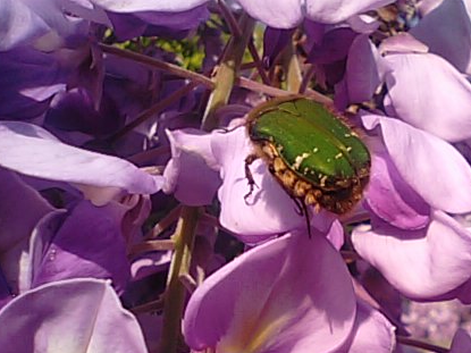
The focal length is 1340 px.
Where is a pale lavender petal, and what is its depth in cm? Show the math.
Position in the image: (274, 304)
Edges: (183, 332), (351, 282)
Apparent span = sqrt((351 - 183)^2 + (332 - 282)^2) = 175 px
True span: about 1.8 cm
Distance = focal length * true span / apparent span = 1340 * 1.8 / 175 = 13.8 cm
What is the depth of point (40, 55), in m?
0.14
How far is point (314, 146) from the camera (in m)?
0.13
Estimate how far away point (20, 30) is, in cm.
13.7
